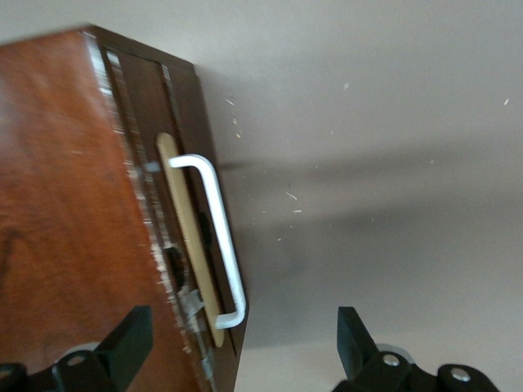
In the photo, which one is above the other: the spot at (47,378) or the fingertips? the fingertips
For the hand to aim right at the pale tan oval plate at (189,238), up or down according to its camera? up
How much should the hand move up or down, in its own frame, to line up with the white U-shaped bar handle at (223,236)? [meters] up by 0.023
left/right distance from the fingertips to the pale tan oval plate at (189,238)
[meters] left by 0.052
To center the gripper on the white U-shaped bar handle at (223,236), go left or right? left
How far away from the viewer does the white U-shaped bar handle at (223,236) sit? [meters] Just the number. 0.265
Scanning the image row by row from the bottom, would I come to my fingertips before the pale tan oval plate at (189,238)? yes
